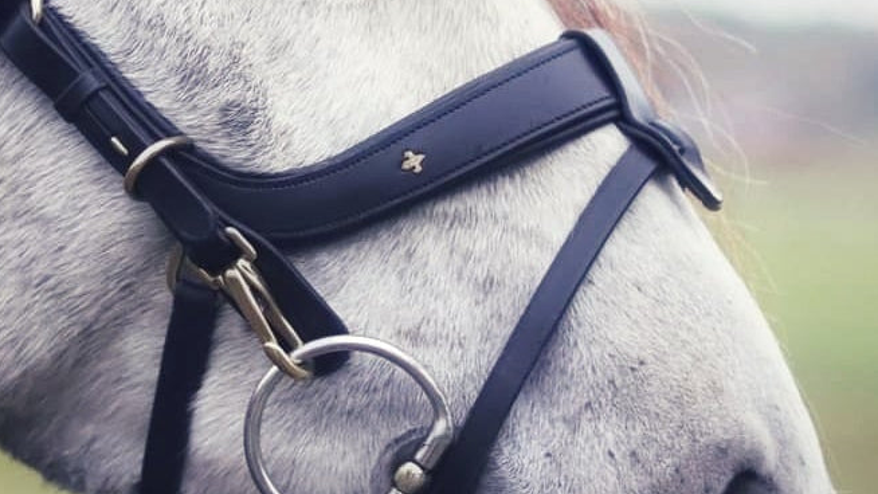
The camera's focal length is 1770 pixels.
Input: Looking at this photo, what's the depth of the metal bit ring at pixel (400, 478) (cm)? Round it. Leave out the unit.
Output: 60
